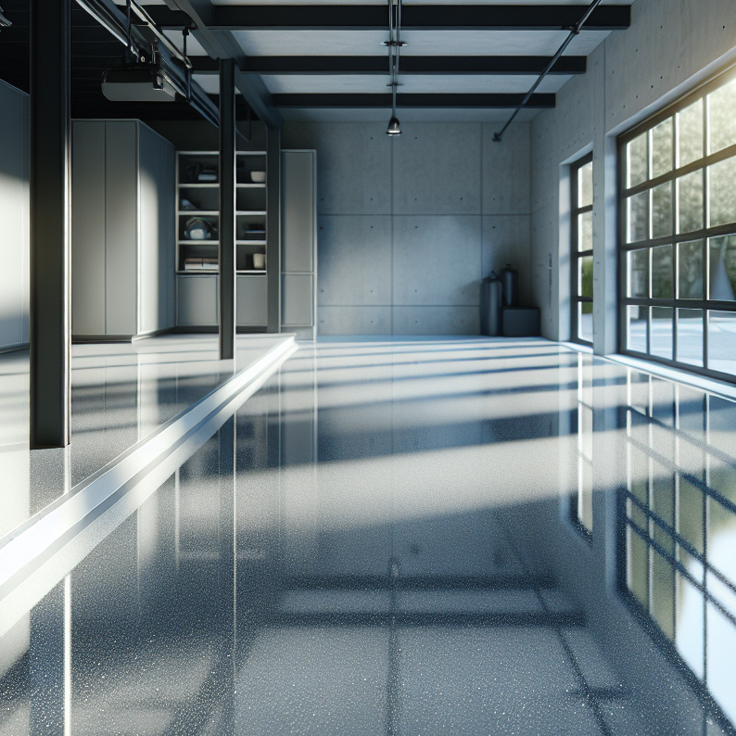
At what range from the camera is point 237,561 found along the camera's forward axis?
252cm

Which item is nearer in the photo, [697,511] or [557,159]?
[697,511]

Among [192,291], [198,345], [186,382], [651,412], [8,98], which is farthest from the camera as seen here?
[192,291]

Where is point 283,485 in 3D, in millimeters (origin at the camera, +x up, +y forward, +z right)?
(-489, 3535, -353)

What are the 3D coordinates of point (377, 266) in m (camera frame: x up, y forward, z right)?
(1.76, 14.64, 0.17)

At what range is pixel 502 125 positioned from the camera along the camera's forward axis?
14.6 m

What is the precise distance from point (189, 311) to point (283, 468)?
1024 centimetres

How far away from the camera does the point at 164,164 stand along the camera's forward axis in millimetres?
12638

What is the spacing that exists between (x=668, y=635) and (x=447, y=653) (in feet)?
1.71

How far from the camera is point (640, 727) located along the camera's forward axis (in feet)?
4.98

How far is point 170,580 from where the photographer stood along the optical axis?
2350 mm

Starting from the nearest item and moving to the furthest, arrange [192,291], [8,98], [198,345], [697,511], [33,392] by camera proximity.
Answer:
1. [697,511]
2. [33,392]
3. [8,98]
4. [198,345]
5. [192,291]

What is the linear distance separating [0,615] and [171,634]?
502 millimetres

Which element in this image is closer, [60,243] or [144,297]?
[60,243]

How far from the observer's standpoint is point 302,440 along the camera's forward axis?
15.1 ft

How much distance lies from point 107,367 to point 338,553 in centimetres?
582

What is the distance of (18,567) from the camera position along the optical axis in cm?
249

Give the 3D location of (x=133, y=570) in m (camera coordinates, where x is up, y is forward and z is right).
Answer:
(-0.58, 2.45, -0.67)

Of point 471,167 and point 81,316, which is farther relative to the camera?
point 471,167

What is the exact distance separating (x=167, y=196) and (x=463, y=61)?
16.3ft

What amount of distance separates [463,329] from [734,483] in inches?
448

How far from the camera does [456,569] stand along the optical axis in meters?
2.44

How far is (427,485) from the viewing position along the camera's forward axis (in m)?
3.55
